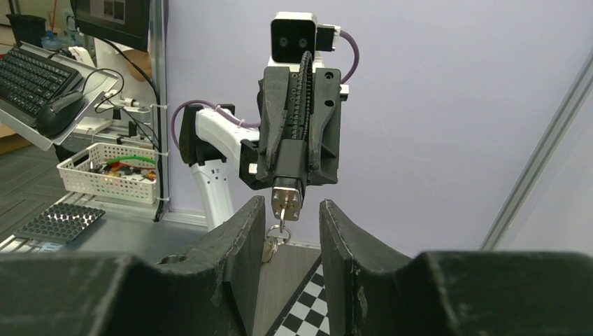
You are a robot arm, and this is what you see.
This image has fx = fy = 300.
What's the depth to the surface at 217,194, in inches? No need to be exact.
23 in
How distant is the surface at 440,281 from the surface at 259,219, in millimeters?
98 mm
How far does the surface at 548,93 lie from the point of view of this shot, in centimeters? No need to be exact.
75 cm
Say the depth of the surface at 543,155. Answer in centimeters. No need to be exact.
80 cm
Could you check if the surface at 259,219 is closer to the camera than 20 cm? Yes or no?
Yes
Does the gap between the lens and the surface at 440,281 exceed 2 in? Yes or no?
No
